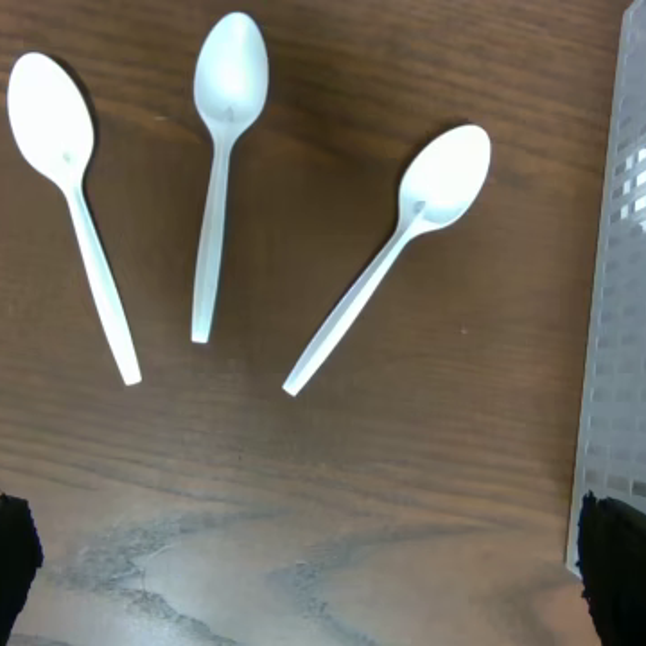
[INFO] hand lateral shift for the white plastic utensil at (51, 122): left by 12.4 centimetres
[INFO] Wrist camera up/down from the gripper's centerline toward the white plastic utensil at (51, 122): up
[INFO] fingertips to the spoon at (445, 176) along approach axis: 23.8 centimetres
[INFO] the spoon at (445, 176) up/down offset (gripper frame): up by 0.8 centimetres
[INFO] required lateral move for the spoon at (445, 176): right
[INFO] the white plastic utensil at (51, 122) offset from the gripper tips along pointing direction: 23.3 centimetres
